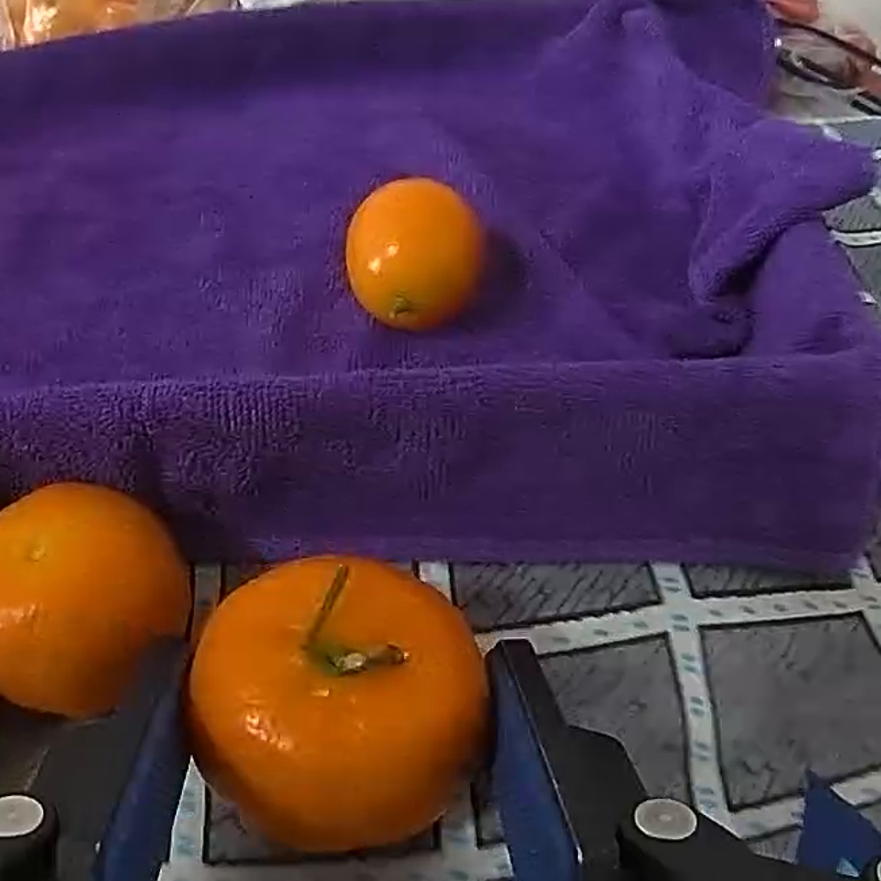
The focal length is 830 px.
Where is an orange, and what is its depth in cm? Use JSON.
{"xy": [334, 678], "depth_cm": 10.1}
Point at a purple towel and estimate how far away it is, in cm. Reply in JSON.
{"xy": [94, 240], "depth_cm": 23.0}
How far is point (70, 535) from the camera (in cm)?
12.7
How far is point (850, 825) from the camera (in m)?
0.104
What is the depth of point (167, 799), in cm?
9.5
